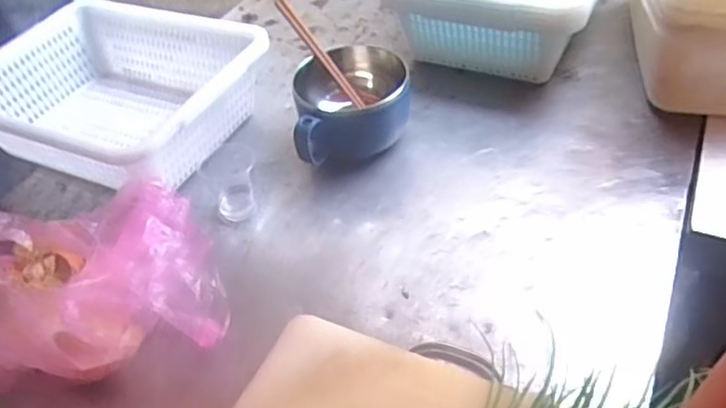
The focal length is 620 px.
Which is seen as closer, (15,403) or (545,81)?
(15,403)

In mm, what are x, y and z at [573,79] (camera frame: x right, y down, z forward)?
(314, -187, 921)

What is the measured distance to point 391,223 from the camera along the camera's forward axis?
2.368ft

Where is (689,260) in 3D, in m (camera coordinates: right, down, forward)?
(0.358, 0.062, 0.675)

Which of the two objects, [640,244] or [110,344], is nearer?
[110,344]

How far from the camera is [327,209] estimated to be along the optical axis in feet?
2.48

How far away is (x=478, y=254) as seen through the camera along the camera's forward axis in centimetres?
66.4

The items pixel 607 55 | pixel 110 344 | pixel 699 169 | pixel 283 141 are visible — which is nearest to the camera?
pixel 110 344

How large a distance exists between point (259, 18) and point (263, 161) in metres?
0.43

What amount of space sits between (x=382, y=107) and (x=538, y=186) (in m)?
0.21

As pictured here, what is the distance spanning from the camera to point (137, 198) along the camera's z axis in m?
0.64

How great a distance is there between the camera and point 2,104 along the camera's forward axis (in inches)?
39.83

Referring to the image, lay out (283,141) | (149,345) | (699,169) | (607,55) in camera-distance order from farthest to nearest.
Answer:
(607,55)
(283,141)
(699,169)
(149,345)

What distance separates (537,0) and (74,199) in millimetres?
658

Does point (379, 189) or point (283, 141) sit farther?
point (283, 141)

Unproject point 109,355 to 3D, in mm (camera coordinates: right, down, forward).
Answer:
(-227, 136, 551)

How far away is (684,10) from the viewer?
0.71 m

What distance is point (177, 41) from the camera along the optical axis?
0.95 meters

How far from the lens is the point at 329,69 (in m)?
0.82

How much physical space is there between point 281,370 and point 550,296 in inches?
12.06

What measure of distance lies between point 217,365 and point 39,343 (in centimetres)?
18.1

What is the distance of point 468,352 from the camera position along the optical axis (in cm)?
58.0

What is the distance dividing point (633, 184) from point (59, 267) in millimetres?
660
